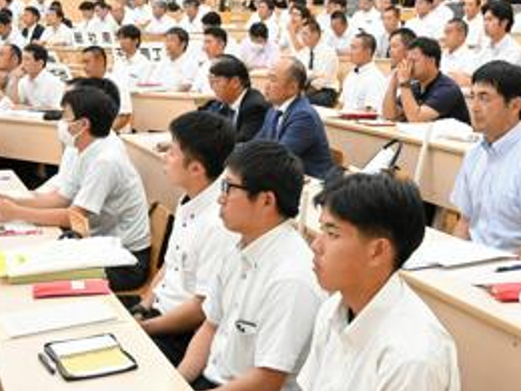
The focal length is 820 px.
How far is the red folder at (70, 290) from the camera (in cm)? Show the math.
Edge pixels: (32, 291), (109, 285)
True size ≈ 23.4 cm
Size in the image = √((109 - 32)² + (291 - 285)²) = 77 px
Distance from the camera = focal length · true size / size in the image = 820 · 23.4 / 77 = 249.2 cm
